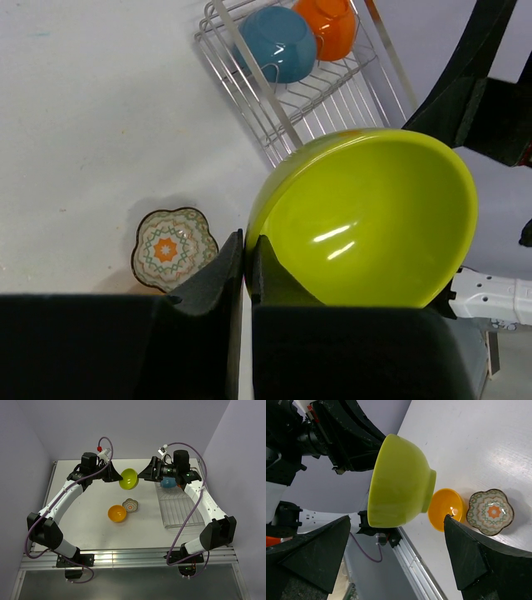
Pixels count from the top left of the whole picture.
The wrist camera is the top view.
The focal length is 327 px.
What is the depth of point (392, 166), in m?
0.16
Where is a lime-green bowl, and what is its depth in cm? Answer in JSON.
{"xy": [374, 217], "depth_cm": 17.9}
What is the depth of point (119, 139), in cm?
36.7
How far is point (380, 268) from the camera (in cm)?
17.9
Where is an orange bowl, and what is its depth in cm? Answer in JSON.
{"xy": [328, 23], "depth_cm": 46.4}
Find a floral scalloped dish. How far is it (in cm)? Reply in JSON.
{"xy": [173, 248], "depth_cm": 38.6}
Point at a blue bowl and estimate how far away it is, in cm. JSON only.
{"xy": [278, 46], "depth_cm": 40.2}
